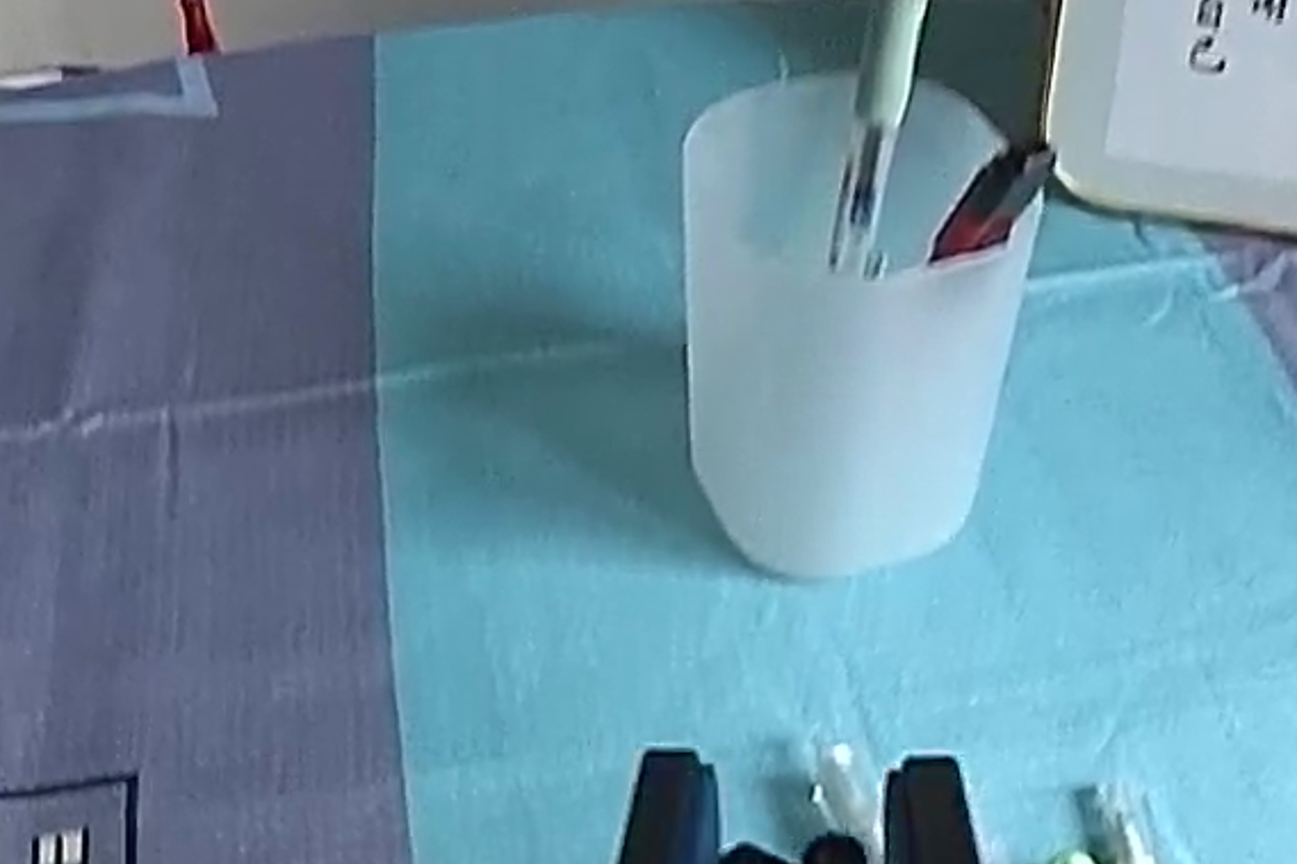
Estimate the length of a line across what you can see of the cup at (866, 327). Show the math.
Physical size ≈ 6.8 cm
Opposite edges: (687, 327), (1013, 327)
Size in the image = 1013 - 687 = 326 px
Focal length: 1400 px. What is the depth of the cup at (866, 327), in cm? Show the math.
Depth = focal length × physical size / size in the image = 1400 × 6.8 / 326 = 29.2 cm
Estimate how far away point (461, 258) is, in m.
0.402
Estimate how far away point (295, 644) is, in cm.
30.8
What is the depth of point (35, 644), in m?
0.299
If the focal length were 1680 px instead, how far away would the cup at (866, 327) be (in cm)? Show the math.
Depth = focal length × physical size / size in the image = 1680 × 6.8 / 326 = 35.0 cm
